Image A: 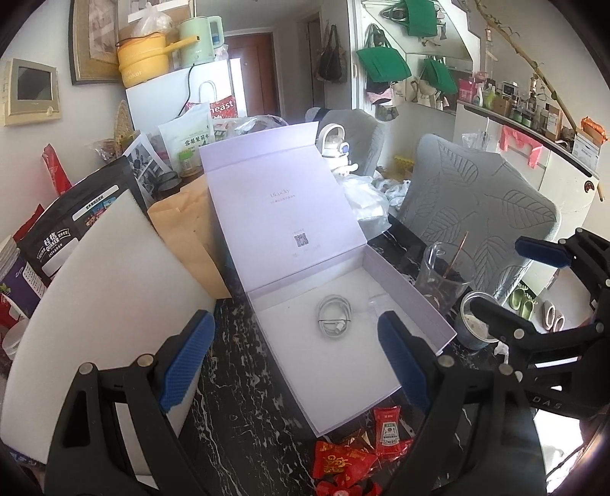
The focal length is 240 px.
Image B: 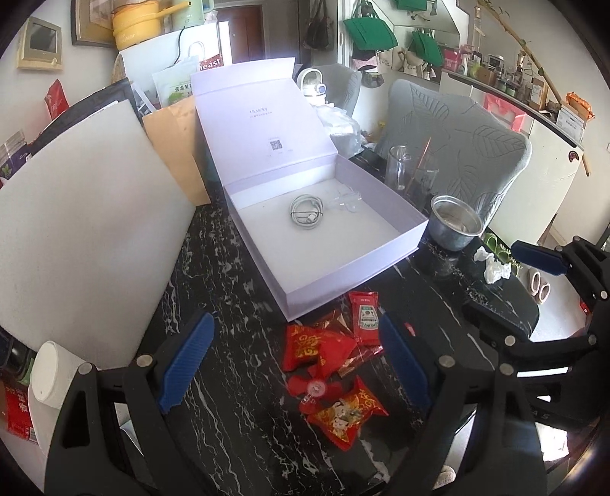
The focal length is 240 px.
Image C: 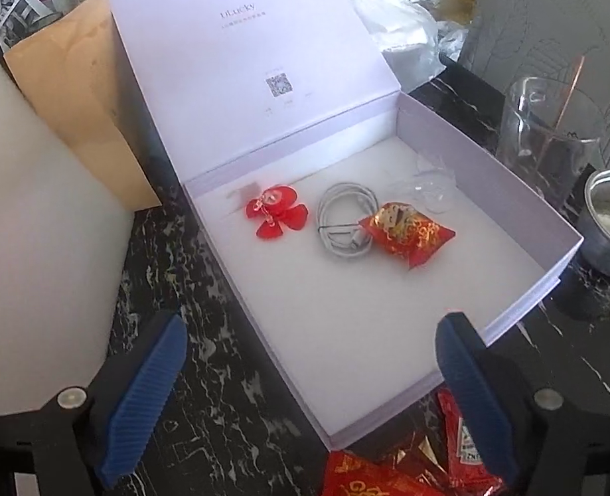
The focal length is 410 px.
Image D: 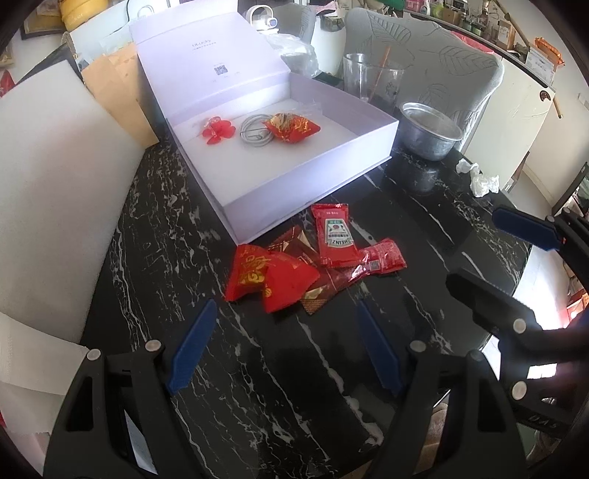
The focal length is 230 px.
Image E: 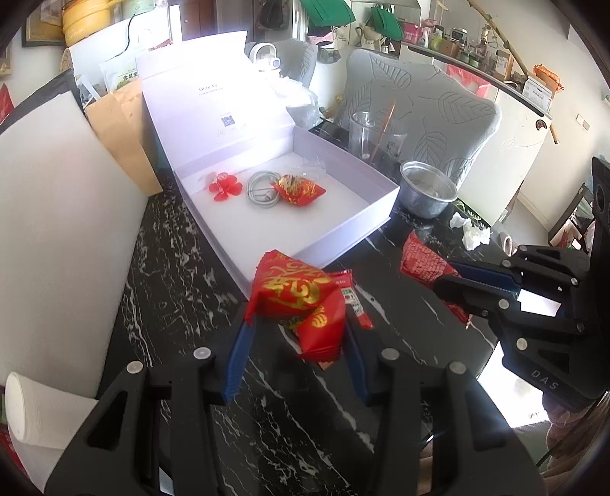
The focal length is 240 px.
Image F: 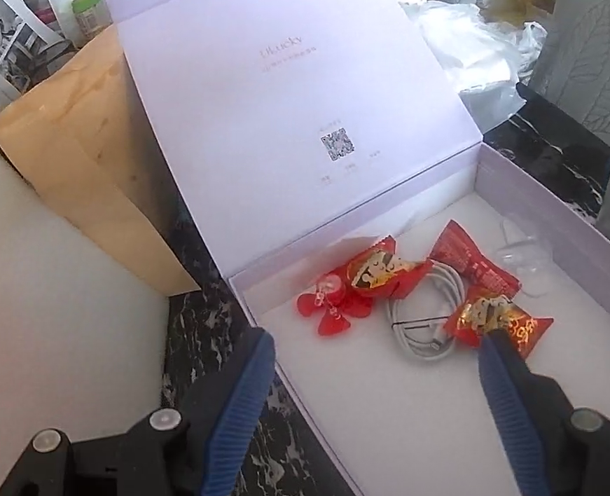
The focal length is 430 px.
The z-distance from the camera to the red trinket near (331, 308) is thirty centimetres.
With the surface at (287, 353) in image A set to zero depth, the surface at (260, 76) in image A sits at two hundred eighty centimetres.
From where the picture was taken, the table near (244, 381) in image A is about twenty-eight centimetres away.
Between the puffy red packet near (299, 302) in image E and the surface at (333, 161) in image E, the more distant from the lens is the surface at (333, 161) in image E.
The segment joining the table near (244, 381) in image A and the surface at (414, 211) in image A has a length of fifty-eight centimetres.
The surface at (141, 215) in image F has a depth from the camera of twenty-eight centimetres.
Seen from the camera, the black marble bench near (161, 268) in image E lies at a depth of twenty-five centimetres.
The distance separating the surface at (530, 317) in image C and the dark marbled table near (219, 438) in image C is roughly twenty-four centimetres.
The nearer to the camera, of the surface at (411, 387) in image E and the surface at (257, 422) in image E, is the surface at (411, 387) in image E.
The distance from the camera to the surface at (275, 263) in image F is twenty-nine centimetres.
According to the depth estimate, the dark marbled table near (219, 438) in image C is twenty-five centimetres from the camera.
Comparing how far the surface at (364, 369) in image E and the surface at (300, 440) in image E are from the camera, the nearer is the surface at (364, 369) in image E.
